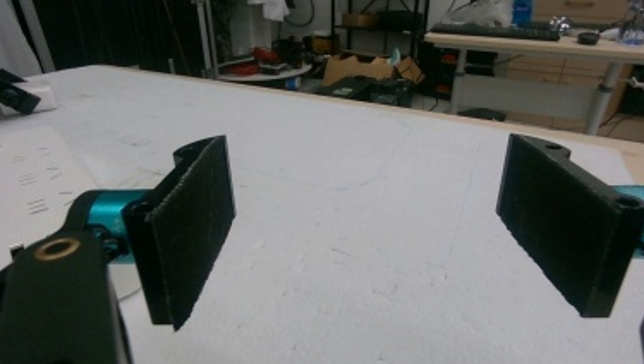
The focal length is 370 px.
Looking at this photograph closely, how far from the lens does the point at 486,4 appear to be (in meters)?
1.500

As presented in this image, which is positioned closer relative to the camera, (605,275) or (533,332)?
(605,275)

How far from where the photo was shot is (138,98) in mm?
494

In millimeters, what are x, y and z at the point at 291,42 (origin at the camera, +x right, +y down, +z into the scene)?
(-269, -1241, 3302)

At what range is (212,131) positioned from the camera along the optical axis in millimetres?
392

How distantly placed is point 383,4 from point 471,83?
179.7cm

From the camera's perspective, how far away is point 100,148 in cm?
35.5

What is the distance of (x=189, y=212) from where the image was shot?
3.35 inches

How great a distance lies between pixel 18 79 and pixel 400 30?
115.08 inches

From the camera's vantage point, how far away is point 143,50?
155.4cm

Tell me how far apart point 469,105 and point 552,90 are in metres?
0.353

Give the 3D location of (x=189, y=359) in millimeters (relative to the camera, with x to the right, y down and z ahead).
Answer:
(-56, 75, 161)

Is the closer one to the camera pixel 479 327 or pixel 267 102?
pixel 479 327

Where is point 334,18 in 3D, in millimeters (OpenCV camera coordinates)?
(111, -1457, 3287)

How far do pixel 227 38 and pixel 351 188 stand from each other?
3.158 m

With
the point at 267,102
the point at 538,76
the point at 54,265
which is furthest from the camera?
the point at 538,76

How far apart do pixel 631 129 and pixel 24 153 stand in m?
2.565

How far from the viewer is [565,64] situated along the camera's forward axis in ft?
6.522

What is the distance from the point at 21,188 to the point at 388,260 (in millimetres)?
225

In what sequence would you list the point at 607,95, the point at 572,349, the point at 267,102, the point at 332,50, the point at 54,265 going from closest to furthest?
the point at 54,265 < the point at 572,349 < the point at 267,102 < the point at 607,95 < the point at 332,50

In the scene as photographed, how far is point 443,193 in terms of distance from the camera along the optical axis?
281 mm

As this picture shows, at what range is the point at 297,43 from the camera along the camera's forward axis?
328.0 centimetres

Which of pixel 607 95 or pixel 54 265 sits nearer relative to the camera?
pixel 54 265
